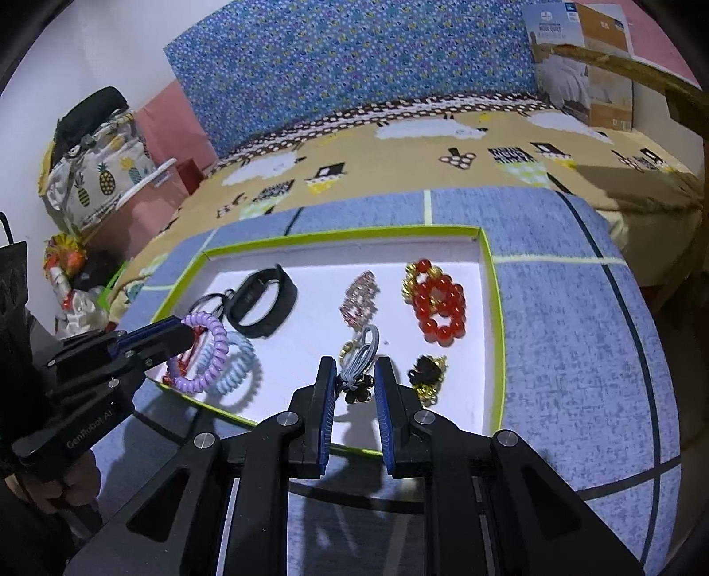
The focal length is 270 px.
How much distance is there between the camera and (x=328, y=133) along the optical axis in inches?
34.72

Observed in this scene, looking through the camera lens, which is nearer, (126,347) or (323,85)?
(126,347)

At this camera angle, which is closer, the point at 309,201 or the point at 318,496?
the point at 318,496

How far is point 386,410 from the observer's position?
8.4cm

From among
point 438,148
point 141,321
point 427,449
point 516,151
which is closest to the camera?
point 427,449

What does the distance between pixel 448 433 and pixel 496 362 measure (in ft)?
0.213

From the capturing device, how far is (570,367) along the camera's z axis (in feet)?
0.386

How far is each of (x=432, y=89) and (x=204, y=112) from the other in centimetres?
113.8

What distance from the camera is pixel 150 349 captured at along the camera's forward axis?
126 millimetres

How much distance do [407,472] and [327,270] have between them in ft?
0.614

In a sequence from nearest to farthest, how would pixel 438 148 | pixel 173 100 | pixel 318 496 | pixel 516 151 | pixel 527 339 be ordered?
pixel 318 496 < pixel 527 339 < pixel 516 151 < pixel 438 148 < pixel 173 100

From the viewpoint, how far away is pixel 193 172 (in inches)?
43.60

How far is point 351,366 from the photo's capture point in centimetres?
12.6

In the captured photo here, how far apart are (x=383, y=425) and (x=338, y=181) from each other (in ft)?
1.759

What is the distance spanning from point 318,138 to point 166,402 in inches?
37.84

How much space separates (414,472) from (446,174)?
0.495 metres

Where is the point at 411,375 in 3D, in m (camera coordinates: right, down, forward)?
(0.031, 0.041, 0.140)

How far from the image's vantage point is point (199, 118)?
3.436 feet

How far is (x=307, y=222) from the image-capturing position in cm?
30.0

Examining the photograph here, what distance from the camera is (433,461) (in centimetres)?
6.0

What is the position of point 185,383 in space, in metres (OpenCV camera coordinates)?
(-0.103, 0.053, 0.139)

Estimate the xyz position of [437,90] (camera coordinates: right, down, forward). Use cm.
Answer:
(37.6, -91.7, 90.9)

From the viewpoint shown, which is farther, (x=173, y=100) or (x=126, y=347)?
(x=173, y=100)
